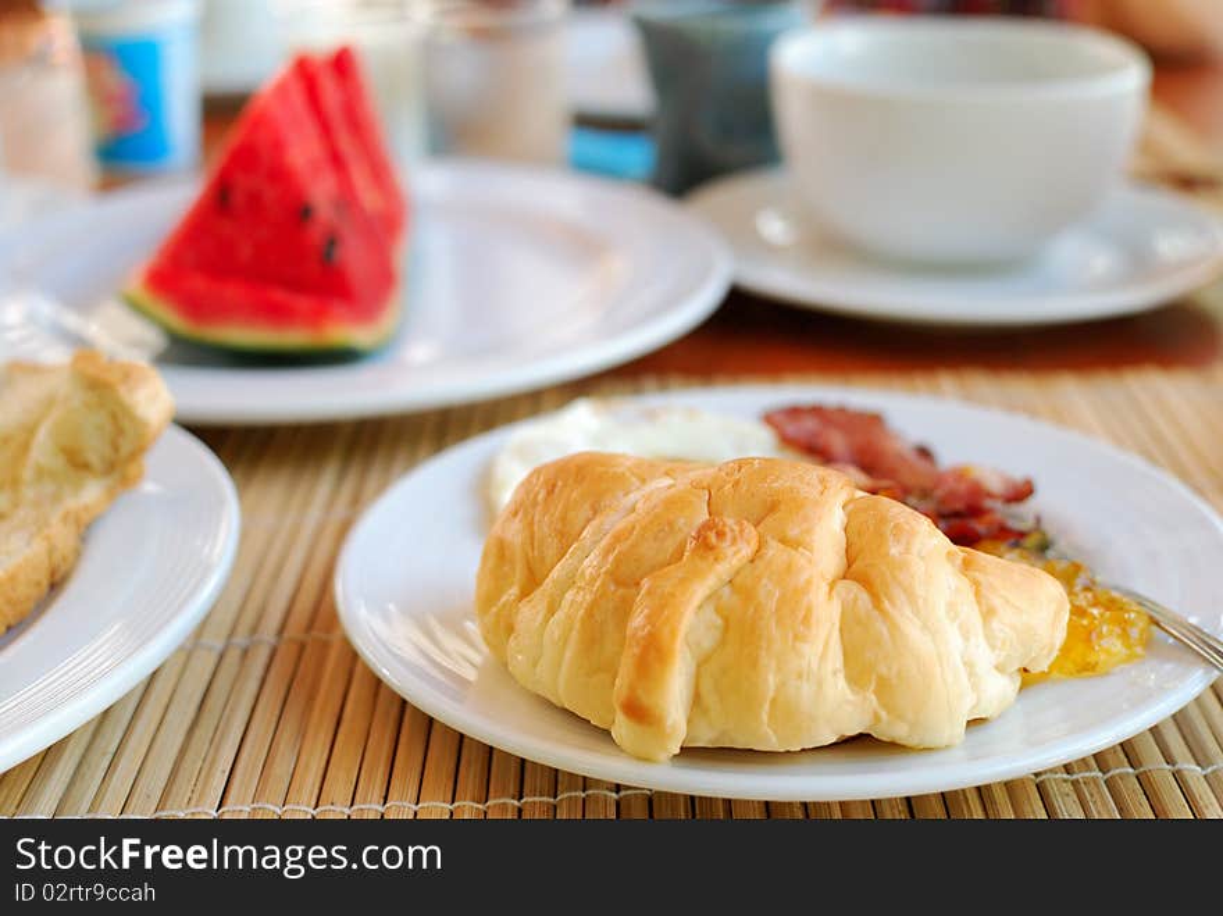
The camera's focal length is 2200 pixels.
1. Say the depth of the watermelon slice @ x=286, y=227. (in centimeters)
Around 67cm
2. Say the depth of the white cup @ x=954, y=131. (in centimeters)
Around 66cm
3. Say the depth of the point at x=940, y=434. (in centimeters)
Around 56cm
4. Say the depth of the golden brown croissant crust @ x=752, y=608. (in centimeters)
Around 43cm
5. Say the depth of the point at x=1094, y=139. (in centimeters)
Around 66cm
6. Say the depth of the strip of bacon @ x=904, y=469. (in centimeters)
Around 53cm
